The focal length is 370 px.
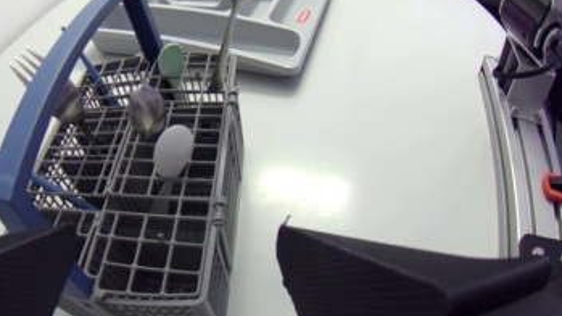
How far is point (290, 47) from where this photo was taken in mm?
502

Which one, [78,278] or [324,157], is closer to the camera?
[78,278]

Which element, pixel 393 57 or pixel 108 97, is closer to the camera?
pixel 108 97

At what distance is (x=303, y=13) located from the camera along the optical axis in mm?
566

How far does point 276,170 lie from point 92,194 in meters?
0.201

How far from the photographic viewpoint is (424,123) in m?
0.424

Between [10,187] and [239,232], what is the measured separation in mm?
239

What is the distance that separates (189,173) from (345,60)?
0.340 meters

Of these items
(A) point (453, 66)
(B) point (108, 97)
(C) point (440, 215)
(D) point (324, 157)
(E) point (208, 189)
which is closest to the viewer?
(E) point (208, 189)

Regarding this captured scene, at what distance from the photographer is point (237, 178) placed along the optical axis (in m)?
0.333

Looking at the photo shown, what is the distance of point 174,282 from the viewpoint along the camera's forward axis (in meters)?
0.189

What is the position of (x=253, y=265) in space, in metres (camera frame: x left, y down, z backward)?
(0.021, 0.095, -0.315)

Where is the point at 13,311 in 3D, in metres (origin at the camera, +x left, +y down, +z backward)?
(0.052, 0.034, -0.056)

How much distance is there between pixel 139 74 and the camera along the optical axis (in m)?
0.300

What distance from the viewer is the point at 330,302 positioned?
0.261 ft

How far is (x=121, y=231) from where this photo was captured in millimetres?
203

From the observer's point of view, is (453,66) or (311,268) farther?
(453,66)

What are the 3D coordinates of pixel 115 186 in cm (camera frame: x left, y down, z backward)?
(10.8, 2.0, -22.2)

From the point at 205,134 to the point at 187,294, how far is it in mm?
116

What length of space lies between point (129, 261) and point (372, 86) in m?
0.374

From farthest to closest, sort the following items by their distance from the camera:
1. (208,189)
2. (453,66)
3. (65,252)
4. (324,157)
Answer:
(453,66) → (324,157) → (208,189) → (65,252)

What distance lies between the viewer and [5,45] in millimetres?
596

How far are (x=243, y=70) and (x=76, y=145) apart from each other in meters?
0.273
